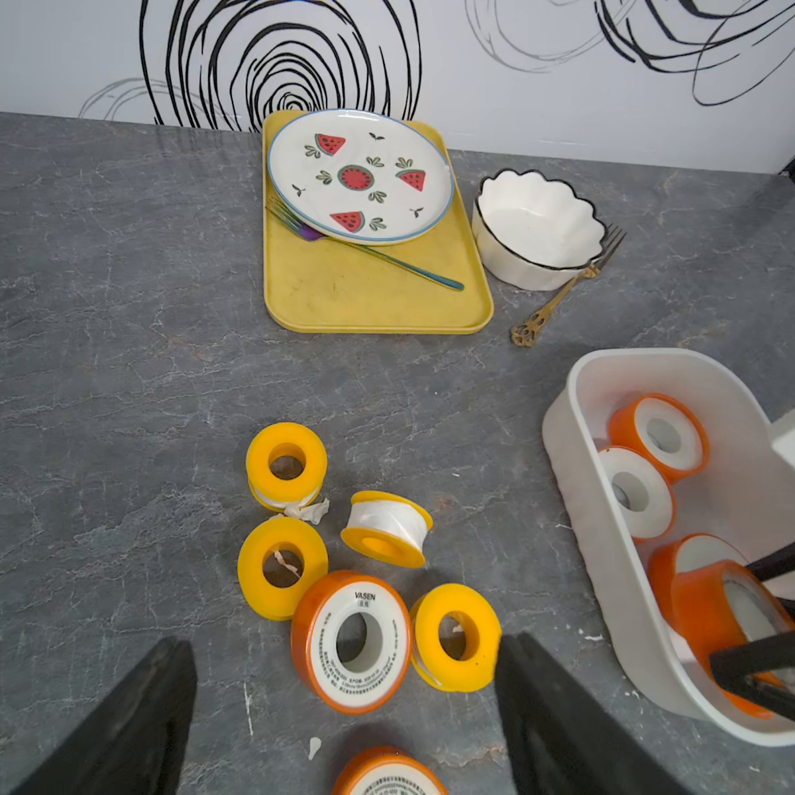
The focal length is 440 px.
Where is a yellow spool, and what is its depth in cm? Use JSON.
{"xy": [451, 674], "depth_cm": 27.0}
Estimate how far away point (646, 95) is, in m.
0.569
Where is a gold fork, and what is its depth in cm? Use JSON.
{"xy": [527, 332], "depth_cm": 43.8}
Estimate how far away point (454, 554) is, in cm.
33.0
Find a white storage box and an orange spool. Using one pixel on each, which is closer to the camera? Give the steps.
White storage box: pixel (747, 501), depth ≈ 35.0 cm
Orange spool: pixel (354, 686), depth ≈ 25.7 cm
Comparison: 25.7 < 35.0
Answer: orange spool
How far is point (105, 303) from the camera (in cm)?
39.0
